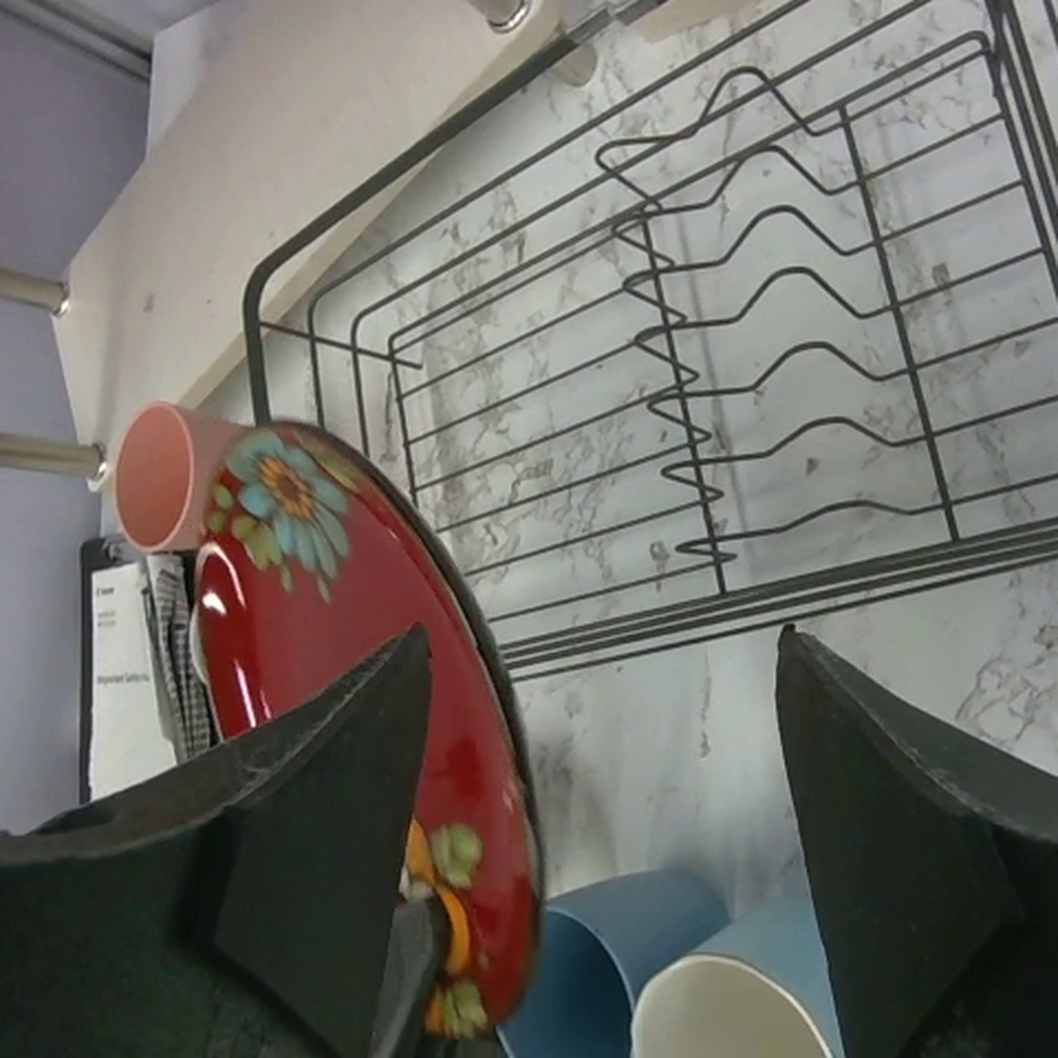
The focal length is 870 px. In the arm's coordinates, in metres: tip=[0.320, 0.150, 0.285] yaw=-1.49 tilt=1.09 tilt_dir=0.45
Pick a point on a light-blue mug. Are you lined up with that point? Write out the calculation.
Light-blue mug: at (613, 931)
Spot straight below the gripper: (956, 633)
Error right in the image ~ -0.115 m
Error up in the image ~ -0.118 m
Image right, in the arm's axes = (cos(yaw), sin(yaw)) = (cos(-1.49), sin(-1.49)) = (0.081, -0.997)
Image up, in the arm's axes = (-sin(yaw), cos(yaw)) = (0.997, 0.081)
Move = error right * image right + error up * image up = -0.115 * (0.081, -0.997) + (-0.118) * (0.997, 0.081) = (-0.127, 0.105) m
Goal = tip + move = (0.320, 0.150) + (-0.127, 0.105) = (0.193, 0.255) m
Distance to move = sqrt((-0.127)**2 + 0.105**2) = 0.165 m
Lined up (within 0.02 m)? 0.165 >= 0.02, so no
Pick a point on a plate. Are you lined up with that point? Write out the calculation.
Plate: at (320, 563)
Spot straight below the gripper: (956, 633)
Error right in the image ~ -0.094 m
Error up in the image ~ 0.021 m
Image right, in the arm's axes = (cos(yaw), sin(yaw)) = (cos(-1.49), sin(-1.49)) = (0.081, -0.997)
Image up, in the arm's axes = (-sin(yaw), cos(yaw)) = (0.997, 0.081)
Move = error right * image right + error up * image up = -0.094 * (0.081, -0.997) + 0.021 * (0.997, 0.081) = (0.013, 0.095) m
Goal = tip + move = (0.320, 0.150) + (0.013, 0.095) = (0.333, 0.245) m
Distance to move = sqrt(0.013**2 + 0.095**2) = 0.096 m
Lined up (within 0.02 m)? 0.096 >= 0.02, so no
